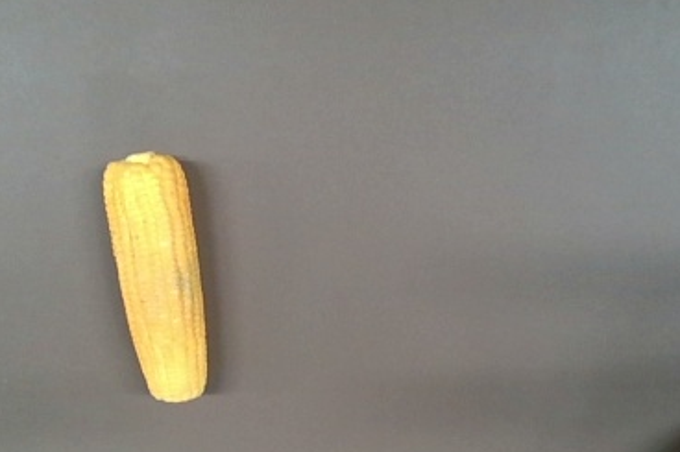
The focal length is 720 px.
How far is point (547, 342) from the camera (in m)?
0.473
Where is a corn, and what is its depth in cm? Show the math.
Location: (146, 192)
Opposite edges: (140, 154), (178, 400)
Apparent size = √((178 - 140)² + (400 - 154)²) = 249 px
Real size ≈ 15.2 cm
Distance = focal length · real size / apparent size = 720 · 15.2 / 249 = 44.0 cm
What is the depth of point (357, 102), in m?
0.441
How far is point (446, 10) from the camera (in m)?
0.428
